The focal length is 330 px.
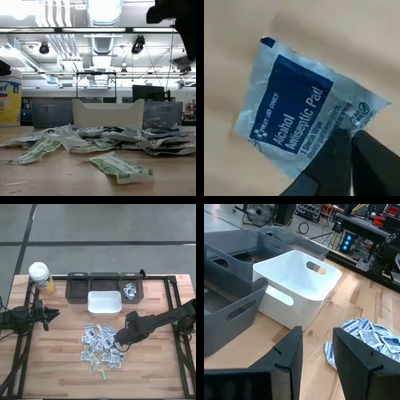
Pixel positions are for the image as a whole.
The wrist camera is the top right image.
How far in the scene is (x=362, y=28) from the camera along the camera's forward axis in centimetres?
26.6

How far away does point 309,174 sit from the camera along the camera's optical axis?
0.075 meters

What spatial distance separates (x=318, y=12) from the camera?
0.845 feet

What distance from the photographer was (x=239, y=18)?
24.6cm

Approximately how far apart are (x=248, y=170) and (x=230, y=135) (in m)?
0.030

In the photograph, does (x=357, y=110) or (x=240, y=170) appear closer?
(x=357, y=110)

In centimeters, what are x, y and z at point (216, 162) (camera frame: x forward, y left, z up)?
(24.7, 6.2, -4.7)

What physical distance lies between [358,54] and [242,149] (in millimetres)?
116

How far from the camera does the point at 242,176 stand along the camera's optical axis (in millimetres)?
252

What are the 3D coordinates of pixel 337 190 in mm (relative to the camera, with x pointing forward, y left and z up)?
(67, -7, -19)

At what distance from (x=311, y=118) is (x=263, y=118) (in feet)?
0.050

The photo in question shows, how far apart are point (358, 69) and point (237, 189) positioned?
0.131 meters

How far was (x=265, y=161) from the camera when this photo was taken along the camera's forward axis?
0.836ft

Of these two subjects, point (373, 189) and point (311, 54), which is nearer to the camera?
point (373, 189)

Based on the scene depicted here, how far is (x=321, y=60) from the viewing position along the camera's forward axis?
26.0 centimetres

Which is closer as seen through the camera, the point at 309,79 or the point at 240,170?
the point at 309,79

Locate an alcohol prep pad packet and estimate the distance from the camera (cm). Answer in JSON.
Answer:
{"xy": [298, 110], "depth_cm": 10.3}

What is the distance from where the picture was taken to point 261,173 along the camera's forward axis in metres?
0.255
